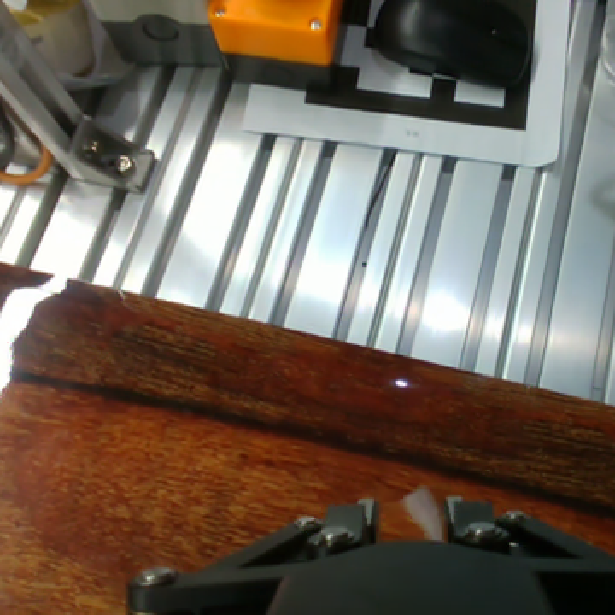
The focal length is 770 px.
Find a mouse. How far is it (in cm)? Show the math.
Pixel: (460, 40)
Endpoints: (374, 43), (530, 43)
Apparent span = 530 - 374 = 156 px
Real span ~ 10.6 cm
Distance = focal length * real span / apparent span = 770 * 10.6 / 156 = 52.3 cm
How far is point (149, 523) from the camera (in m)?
0.429
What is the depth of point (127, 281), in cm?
47.6
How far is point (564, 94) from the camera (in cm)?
53.3
